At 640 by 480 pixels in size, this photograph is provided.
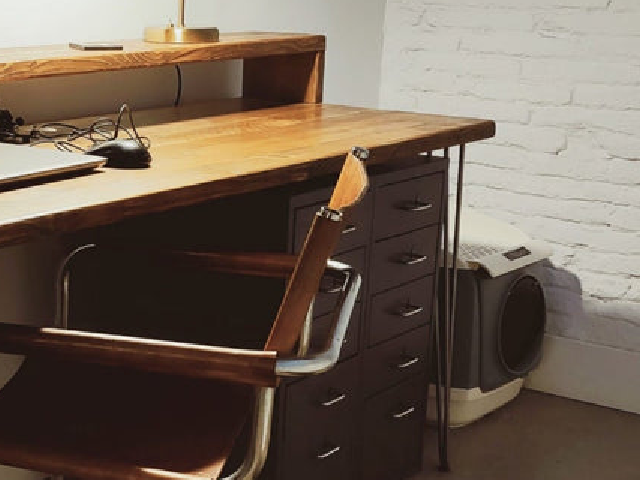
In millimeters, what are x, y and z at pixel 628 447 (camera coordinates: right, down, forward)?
(734, 498, 2984)

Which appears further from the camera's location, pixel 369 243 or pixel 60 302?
pixel 369 243

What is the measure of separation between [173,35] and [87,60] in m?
0.32

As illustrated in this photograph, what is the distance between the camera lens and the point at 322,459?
230 cm

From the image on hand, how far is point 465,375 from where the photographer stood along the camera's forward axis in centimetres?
297

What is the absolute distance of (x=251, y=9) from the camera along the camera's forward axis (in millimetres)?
2987

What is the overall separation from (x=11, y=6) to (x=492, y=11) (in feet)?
4.73

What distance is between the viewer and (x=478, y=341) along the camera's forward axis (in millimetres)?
2936

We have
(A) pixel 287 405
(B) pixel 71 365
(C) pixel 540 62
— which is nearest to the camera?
(B) pixel 71 365

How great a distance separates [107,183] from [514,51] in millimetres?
1751

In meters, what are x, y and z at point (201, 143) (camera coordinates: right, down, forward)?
(-0.21, -0.17, 2.20)

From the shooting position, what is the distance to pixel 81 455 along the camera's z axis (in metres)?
1.49

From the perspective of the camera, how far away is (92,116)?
2526 millimetres

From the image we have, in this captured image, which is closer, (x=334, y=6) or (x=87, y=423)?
(x=87, y=423)

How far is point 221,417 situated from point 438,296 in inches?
49.8

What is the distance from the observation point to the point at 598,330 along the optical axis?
3259 mm

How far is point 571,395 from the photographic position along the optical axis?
3309 millimetres

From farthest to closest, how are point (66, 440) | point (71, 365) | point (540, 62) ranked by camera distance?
point (540, 62) → point (71, 365) → point (66, 440)

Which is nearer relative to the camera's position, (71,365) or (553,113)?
(71,365)

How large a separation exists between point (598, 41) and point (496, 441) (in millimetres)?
1032

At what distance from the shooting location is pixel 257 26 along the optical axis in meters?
3.01

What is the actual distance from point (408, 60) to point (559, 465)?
1238 millimetres

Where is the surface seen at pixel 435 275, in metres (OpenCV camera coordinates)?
(0.24, 0.08, 2.60)
